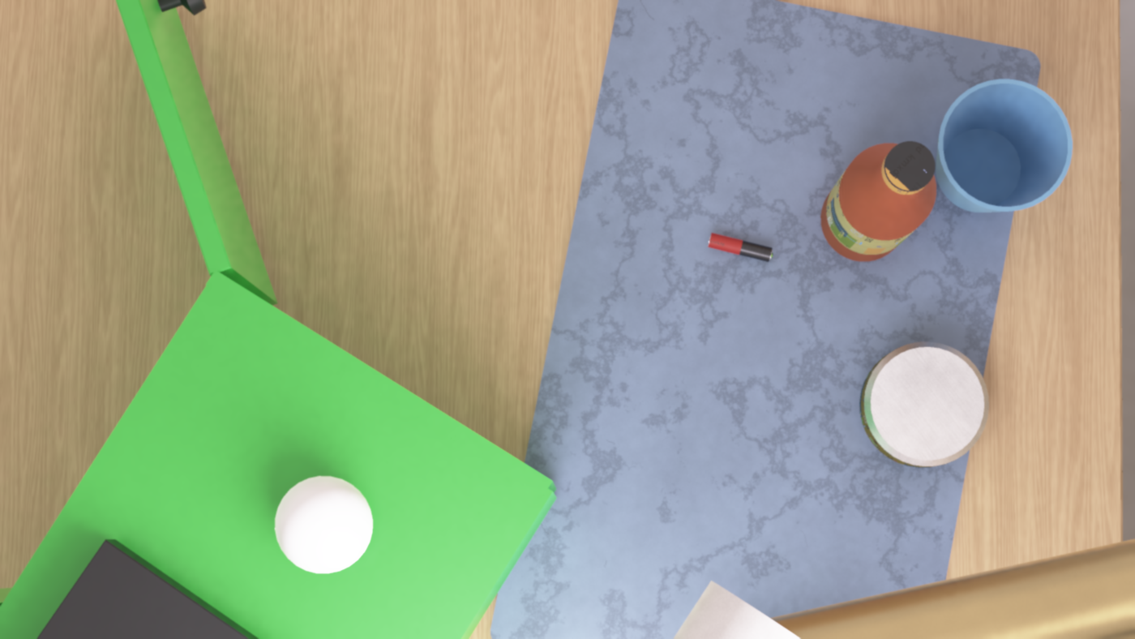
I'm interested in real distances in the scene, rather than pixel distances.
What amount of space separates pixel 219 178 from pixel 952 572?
0.567 m

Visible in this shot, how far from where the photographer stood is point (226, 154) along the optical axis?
5.306 feet

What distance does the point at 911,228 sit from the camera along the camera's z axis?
57.65 inches

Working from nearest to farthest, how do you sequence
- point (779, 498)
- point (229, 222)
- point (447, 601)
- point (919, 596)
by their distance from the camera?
point (919, 596), point (447, 601), point (229, 222), point (779, 498)

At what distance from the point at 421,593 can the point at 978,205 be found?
0.451m

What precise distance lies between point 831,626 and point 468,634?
1.303 ft

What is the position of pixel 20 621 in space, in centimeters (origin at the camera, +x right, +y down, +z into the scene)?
(-32.6, 18.0, 137.0)

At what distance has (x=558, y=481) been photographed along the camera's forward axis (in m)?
1.591

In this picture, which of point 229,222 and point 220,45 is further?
point 220,45

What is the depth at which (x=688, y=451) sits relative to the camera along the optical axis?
1.593m

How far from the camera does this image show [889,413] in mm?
1559

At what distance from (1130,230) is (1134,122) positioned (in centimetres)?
11.8

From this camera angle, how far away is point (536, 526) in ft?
4.958

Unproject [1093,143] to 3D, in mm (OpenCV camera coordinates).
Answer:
(369, -123, 1614)

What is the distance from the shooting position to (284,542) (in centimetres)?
132.9

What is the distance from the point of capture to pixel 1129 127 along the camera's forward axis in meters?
2.467
